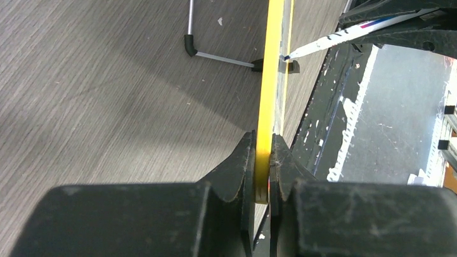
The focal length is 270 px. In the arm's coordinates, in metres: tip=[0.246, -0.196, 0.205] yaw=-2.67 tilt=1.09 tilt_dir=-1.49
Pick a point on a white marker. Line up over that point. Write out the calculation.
White marker: pixel (368, 26)
Spot straight below the gripper: (159, 134)
Offset right in the image ≈ 0.105 m
Offset up in the image ≈ 0.088 m
Image right, in the arm's axes = (cos(yaw), sin(yaw)) = (cos(-2.67), sin(-2.67)) = (-0.891, -0.454)
Image up, in the arm's axes = (-sin(yaw), cos(yaw)) = (0.454, -0.891)
Move = offset right × image right + offset up × image up = 0.105 × (-0.891, -0.454) + 0.088 × (0.454, -0.891) = (-0.054, -0.126) m
Goal = tip + move = (0.246, -0.196) + (-0.054, -0.126) = (0.192, -0.322) m
Length of the move = √((-0.054)² + (-0.126)²) = 0.137 m
Lined up before the move (within 0.02 m)? 0.137 ≥ 0.02, so no
